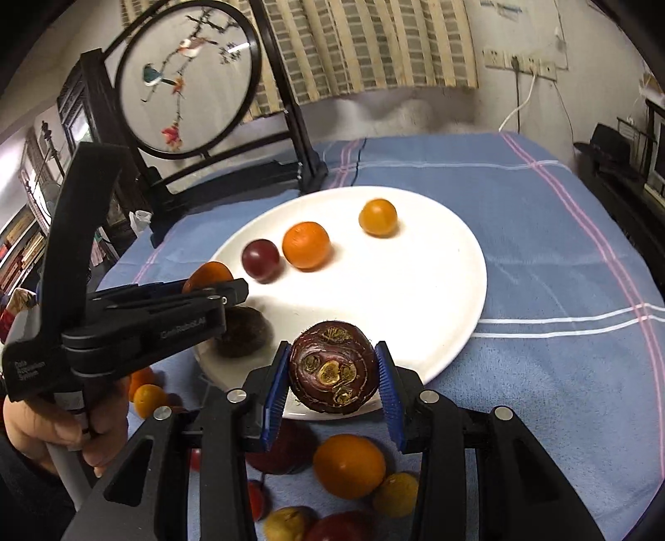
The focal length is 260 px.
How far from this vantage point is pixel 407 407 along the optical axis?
74mm

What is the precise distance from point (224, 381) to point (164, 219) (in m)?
0.46

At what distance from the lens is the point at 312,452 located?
0.14m

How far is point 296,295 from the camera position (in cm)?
22.9

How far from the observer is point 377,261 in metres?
0.24

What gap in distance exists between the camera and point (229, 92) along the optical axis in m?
0.28

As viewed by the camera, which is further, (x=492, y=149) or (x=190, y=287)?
(x=492, y=149)

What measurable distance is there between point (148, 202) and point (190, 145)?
168 millimetres

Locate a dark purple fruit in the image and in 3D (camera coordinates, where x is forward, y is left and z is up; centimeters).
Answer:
(333, 366), at (10.2, 0.0, -3.4)

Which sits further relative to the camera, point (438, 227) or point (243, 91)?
point (243, 91)

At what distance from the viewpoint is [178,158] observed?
0.36 meters

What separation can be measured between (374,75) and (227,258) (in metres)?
0.83

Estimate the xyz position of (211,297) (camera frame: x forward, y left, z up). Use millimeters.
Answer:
(120, 63, -7)

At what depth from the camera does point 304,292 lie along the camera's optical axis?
0.752ft

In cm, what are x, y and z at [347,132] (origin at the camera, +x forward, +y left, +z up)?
(91.9, -5.4, 61.4)

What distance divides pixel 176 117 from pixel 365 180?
34.4cm

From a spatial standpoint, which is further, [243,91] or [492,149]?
[492,149]

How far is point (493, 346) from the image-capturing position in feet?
0.50
